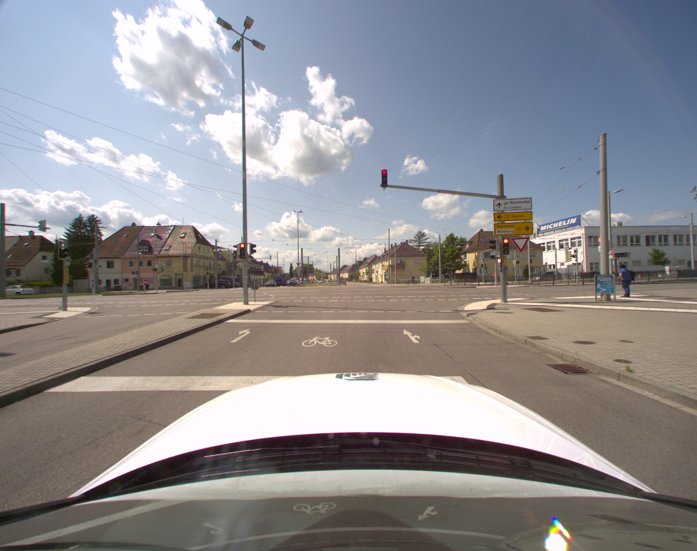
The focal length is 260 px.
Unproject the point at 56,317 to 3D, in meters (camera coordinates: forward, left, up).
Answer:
(10.75, 12.22, -1.78)

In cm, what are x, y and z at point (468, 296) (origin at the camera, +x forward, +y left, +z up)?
(1641, -722, -140)

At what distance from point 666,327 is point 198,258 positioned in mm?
59118

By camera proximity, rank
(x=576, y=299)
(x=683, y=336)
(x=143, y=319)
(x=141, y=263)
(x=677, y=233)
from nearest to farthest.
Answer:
(x=683, y=336) < (x=143, y=319) < (x=576, y=299) < (x=141, y=263) < (x=677, y=233)

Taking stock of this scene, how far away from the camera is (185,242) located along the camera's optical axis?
50.6 meters

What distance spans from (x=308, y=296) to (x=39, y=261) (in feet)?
212

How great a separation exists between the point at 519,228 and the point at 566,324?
7.03m

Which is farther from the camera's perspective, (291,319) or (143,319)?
(143,319)

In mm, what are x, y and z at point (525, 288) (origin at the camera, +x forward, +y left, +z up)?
(21928, -14492, -1185)

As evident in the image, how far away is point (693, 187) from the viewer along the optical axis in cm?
952

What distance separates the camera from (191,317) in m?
8.84

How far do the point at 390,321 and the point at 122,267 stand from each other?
193ft

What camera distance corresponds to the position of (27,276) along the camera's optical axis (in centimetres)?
4766

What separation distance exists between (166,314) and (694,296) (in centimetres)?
2445

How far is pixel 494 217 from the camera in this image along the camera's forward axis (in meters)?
12.8

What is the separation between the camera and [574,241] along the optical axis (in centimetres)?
5348

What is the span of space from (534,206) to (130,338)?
15.9 metres

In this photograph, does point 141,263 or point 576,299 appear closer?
point 576,299

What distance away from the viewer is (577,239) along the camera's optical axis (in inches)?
2065

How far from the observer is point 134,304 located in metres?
16.0

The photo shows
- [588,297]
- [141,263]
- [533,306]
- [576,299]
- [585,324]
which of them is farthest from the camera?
[141,263]

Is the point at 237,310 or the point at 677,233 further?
the point at 677,233

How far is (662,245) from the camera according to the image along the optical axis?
51.5 meters
